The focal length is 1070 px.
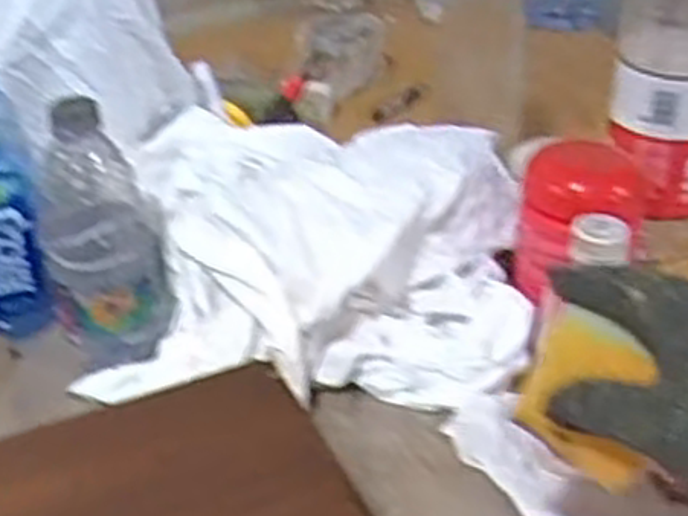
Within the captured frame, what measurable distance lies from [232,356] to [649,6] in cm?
36.9

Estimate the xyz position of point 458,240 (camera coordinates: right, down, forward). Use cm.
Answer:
(7.8, -1.2, 73.2)

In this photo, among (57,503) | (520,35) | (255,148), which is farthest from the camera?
(520,35)

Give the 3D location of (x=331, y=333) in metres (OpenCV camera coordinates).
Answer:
(-0.008, 0.049, 0.698)

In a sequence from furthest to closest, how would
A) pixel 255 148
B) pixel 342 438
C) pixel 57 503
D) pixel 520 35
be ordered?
1. pixel 520 35
2. pixel 255 148
3. pixel 342 438
4. pixel 57 503

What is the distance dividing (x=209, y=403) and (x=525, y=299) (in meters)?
0.252

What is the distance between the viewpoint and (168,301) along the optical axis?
74.1 cm

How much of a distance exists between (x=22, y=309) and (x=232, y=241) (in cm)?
17.0

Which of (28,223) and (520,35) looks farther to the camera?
(520,35)

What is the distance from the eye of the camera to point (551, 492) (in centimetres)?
63.0

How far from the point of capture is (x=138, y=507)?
0.502 m

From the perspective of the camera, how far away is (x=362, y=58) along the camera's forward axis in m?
1.045

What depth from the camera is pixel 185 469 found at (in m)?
0.519

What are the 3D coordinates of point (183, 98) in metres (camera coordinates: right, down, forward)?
(-0.127, -0.127, 0.848)

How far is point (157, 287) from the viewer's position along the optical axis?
0.728m

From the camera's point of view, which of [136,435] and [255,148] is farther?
[255,148]

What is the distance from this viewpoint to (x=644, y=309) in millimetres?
449

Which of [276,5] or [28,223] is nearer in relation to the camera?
[28,223]

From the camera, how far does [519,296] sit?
2.339 ft

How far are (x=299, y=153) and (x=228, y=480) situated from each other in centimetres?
31.7

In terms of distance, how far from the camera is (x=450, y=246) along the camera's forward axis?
2.401 ft

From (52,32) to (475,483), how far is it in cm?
43.2

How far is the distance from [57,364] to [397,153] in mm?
277
